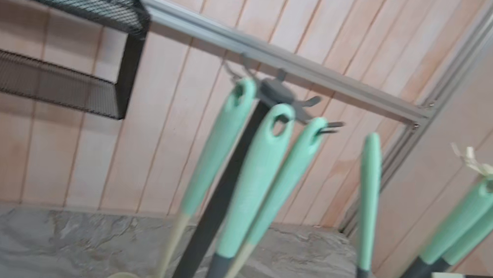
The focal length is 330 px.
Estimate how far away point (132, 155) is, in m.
0.623
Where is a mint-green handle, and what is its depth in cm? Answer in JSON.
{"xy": [267, 148], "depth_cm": 20.2}
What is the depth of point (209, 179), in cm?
24.1
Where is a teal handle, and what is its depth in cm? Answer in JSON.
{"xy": [228, 125], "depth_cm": 21.6}
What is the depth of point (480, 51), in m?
0.747
